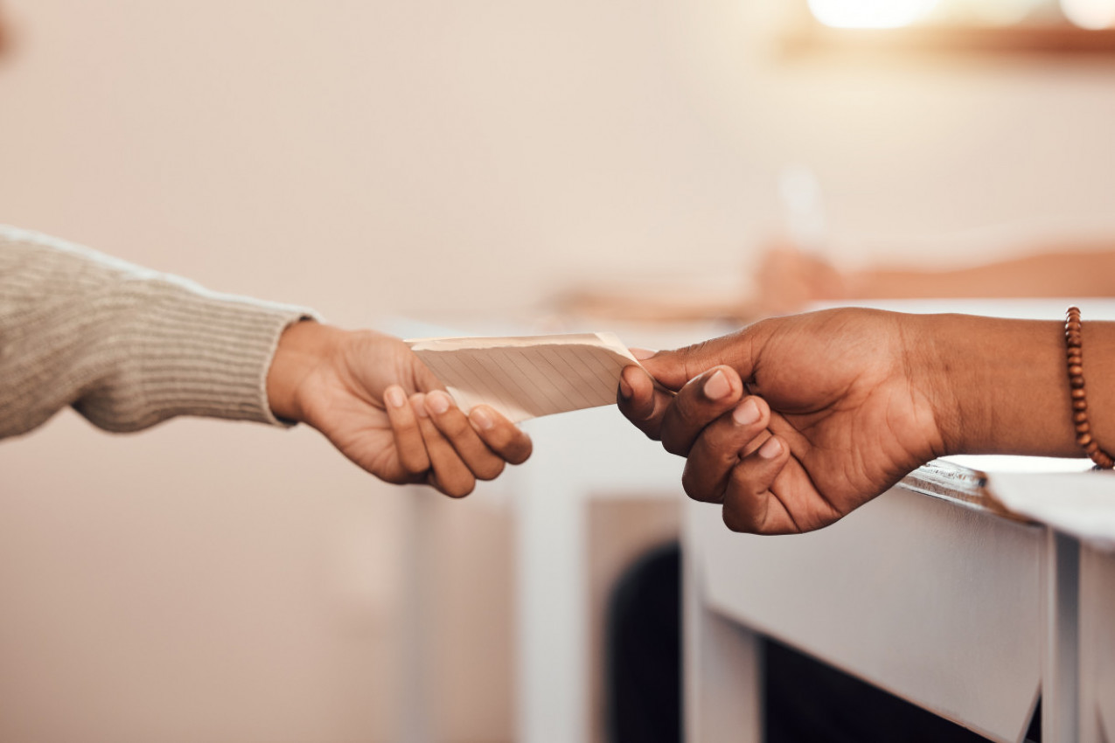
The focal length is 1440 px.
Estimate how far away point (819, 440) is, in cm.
62.0
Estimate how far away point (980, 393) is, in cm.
59.3
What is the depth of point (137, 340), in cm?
75.5
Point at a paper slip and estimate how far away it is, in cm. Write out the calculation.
Pixel: (527, 371)
Edges: (412, 349), (637, 364)
Size in the image = √((637 − 412)² + (364 − 349)²) = 225 px
True size ≈ 9.5 cm
Depth = focal length × true size / size in the image = 1440 × 9.5 / 225 = 60.8 cm
